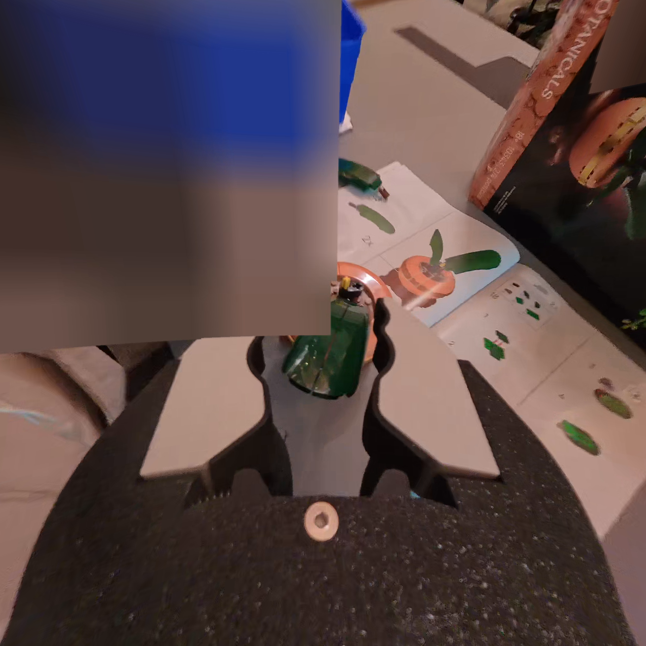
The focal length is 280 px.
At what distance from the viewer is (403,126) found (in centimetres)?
40.9

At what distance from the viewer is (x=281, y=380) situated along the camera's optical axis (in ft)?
0.808

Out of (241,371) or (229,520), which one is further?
(241,371)

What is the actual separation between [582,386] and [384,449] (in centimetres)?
28.6

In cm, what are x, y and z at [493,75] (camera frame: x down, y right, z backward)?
(-41.2, 28.3, -47.8)

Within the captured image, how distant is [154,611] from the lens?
0.039 m

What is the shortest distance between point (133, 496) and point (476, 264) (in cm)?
32.1

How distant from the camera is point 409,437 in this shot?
6.7 centimetres

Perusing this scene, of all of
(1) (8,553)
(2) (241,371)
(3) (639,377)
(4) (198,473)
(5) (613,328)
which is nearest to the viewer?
(4) (198,473)

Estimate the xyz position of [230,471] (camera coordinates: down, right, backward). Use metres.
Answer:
(0.034, -0.022, -0.065)

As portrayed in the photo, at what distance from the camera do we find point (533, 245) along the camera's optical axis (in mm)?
311

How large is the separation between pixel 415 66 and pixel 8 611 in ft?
2.451

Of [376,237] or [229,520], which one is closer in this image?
[229,520]

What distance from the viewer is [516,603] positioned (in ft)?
0.133

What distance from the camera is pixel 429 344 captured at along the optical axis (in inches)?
3.84

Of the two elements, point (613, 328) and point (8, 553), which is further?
point (613, 328)

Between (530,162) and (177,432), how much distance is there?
1.183 ft

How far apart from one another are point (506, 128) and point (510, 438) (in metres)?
0.339

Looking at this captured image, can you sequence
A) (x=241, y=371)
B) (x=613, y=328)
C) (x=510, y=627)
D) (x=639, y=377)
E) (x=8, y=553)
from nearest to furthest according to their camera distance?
(x=510, y=627) < (x=241, y=371) < (x=8, y=553) < (x=639, y=377) < (x=613, y=328)

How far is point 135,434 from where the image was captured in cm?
6.7

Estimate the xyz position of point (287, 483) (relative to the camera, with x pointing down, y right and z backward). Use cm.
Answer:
(12.1, -2.7, -21.3)

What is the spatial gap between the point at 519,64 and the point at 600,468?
2.088 ft

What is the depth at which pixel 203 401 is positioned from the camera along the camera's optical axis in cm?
7.6
